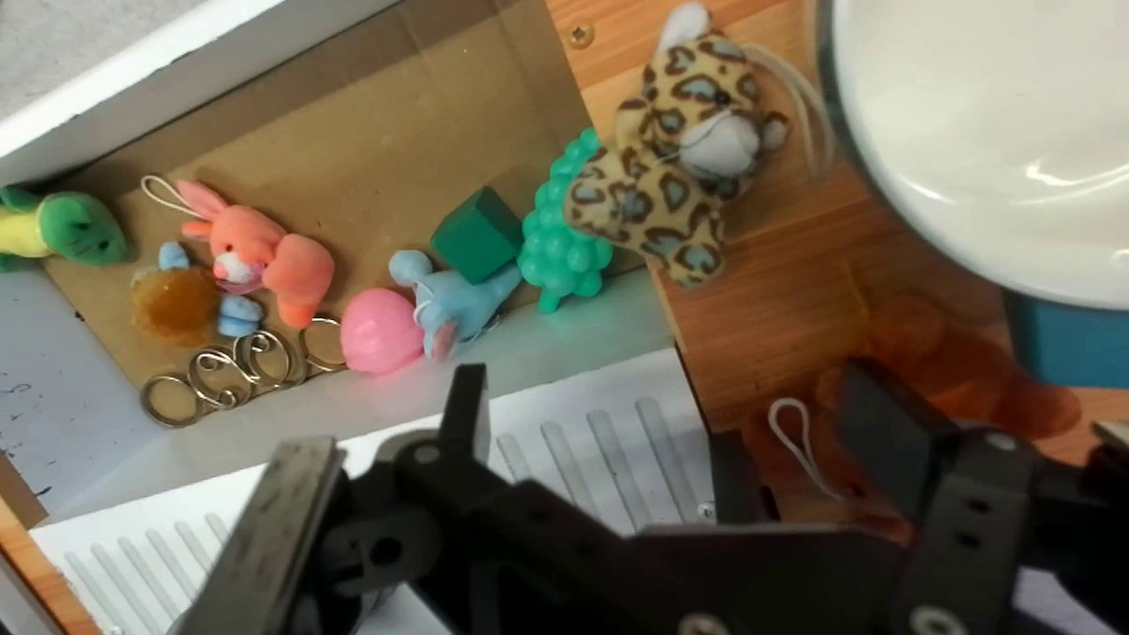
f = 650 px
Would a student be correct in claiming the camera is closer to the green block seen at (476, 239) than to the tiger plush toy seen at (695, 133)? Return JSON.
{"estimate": "no"}

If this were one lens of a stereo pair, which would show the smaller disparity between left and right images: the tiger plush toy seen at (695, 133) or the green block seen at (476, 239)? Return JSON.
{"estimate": "the green block"}

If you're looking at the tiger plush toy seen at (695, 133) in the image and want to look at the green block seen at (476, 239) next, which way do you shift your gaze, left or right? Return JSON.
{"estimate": "left"}

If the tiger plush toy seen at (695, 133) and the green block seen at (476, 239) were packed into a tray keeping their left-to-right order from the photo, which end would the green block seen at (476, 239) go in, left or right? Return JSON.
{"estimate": "left"}

